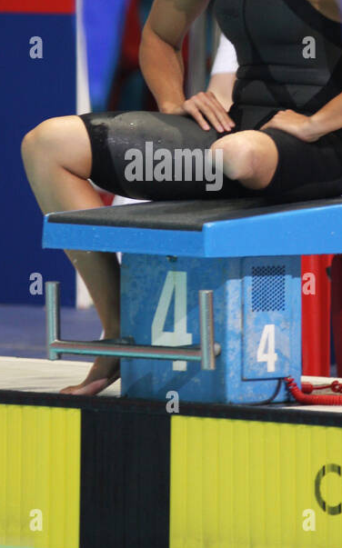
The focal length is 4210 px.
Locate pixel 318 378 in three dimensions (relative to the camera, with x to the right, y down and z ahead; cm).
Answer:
(32, 23, 914)

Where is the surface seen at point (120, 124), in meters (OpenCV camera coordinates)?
(-0.10, -0.30, 8.40)

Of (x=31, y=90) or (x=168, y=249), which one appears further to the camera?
(x=31, y=90)

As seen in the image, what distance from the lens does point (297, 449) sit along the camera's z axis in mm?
8029

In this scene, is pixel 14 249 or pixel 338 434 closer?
pixel 338 434

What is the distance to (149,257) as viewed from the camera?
27.3 feet

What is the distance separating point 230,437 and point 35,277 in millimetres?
7762

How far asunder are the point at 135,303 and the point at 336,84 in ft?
1.95

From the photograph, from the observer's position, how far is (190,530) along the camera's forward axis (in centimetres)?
828

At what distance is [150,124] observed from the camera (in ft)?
27.6

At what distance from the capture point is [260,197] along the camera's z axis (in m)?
8.49

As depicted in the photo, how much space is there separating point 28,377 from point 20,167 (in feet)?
21.7

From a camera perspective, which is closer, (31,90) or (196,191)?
(196,191)

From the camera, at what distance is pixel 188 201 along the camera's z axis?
28.1 ft

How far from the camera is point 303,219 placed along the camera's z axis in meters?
8.22

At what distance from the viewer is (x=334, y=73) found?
27.6 feet

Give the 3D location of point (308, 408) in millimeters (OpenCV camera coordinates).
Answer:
(268, 262, 8185)

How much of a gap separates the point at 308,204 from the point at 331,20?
14.5 inches

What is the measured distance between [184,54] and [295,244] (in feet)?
26.1

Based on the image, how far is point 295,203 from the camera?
8405mm

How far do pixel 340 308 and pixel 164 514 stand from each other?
9.87 feet
